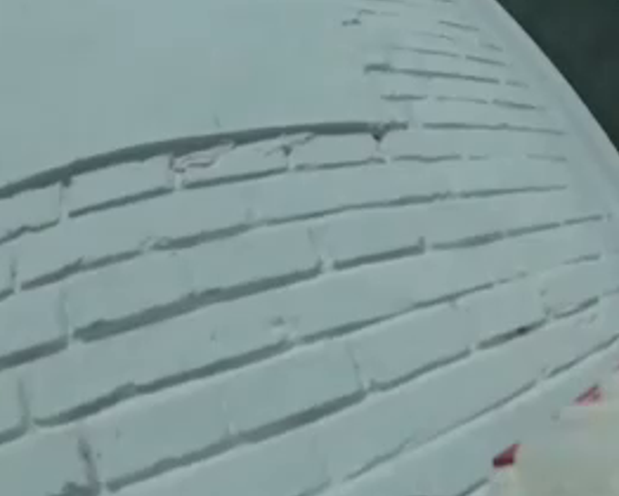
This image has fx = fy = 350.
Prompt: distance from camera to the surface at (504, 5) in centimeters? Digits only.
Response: 71.7

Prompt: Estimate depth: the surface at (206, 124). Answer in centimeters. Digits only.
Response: 42.3

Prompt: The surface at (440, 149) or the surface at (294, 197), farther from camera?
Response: surface at (440, 149)

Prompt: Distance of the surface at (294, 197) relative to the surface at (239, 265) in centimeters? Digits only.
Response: 9.7

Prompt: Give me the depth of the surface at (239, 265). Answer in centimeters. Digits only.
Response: 34.3

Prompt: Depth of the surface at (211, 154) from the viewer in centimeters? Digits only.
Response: 40.4

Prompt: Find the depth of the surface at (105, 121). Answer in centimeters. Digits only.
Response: 41.1

